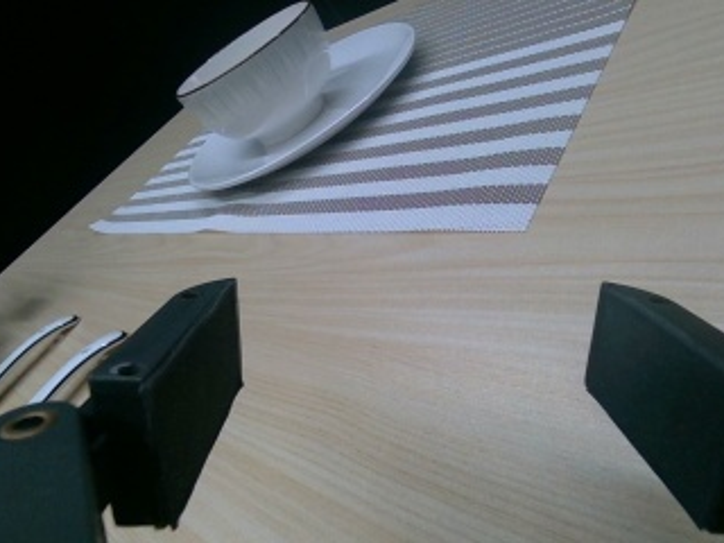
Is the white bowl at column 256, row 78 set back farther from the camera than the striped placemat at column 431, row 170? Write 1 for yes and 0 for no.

1

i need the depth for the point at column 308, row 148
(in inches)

11.8 in.

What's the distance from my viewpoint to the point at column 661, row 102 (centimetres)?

18.6 cm.

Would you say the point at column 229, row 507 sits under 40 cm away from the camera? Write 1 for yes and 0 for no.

1

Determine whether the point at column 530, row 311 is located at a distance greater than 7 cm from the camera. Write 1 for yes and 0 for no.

1

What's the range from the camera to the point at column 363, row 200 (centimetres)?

25.3 cm.

